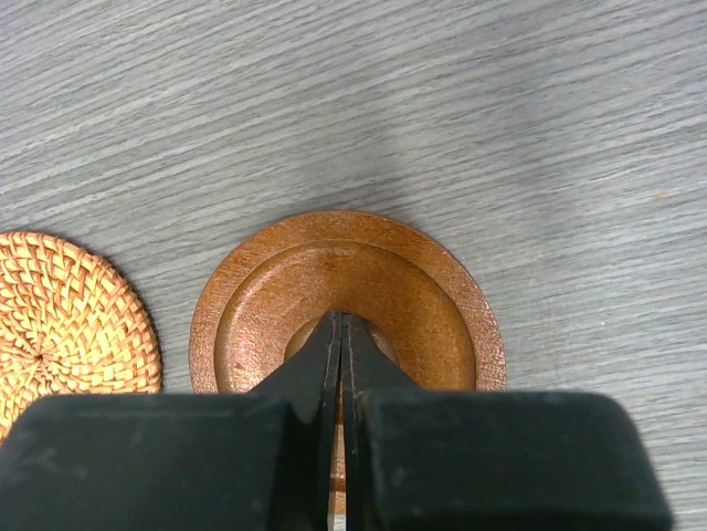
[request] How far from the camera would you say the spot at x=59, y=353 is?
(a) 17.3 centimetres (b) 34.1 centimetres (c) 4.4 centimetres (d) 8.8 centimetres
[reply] a
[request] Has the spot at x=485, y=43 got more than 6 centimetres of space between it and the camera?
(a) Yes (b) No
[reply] a
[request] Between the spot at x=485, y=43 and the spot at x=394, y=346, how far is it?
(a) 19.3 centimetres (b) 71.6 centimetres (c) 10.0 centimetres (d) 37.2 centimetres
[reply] c
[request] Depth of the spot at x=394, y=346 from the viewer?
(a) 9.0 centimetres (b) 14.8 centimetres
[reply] b
